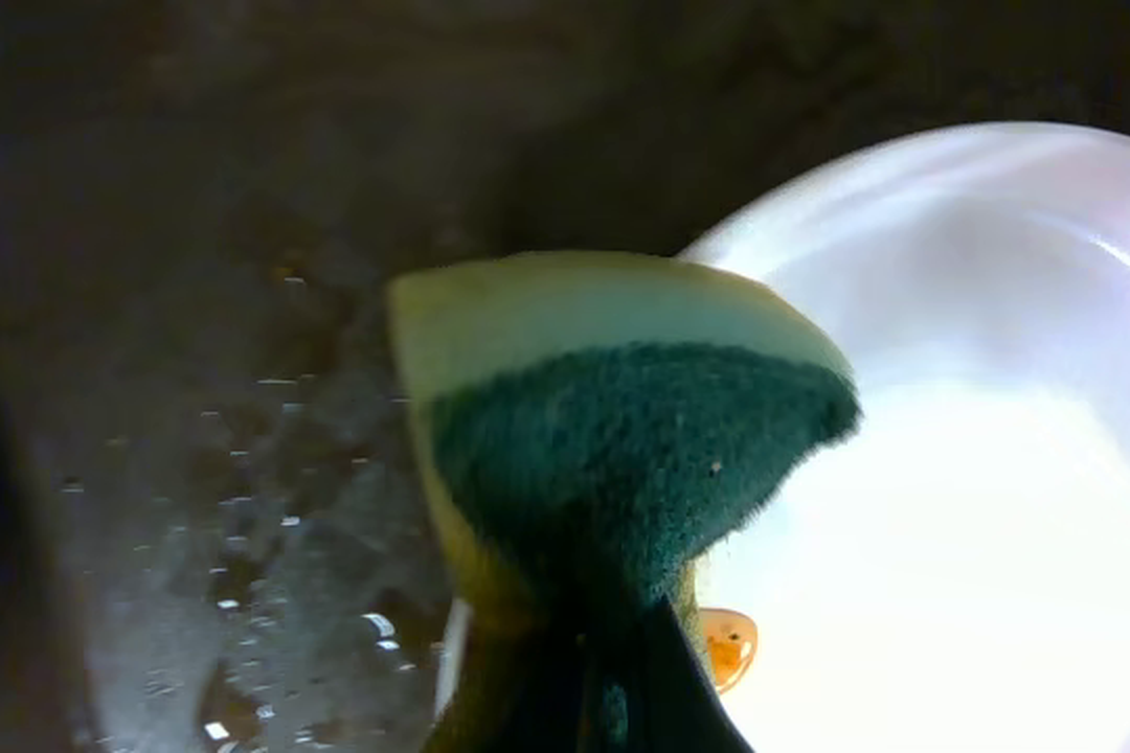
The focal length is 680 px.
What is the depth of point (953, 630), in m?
0.141
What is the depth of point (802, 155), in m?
0.120
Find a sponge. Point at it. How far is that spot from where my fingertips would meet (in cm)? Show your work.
Where the fingertips would meet: at (615, 618), depth: about 9.5 cm
Sponge: at (626, 388), depth: about 9.0 cm
Forward = object depth - fingertip depth = 9.0 - 9.5 = -0.5 cm
Right of the fingertips: about 0.2 cm
Down from the fingertips: about -3.2 cm
Distance = sqrt(forward^2 + right^2 + down^2) = sqrt((-0.5)^2 + 0.2^2 + (-3.2)^2) = 3.2 cm
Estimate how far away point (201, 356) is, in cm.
10.3
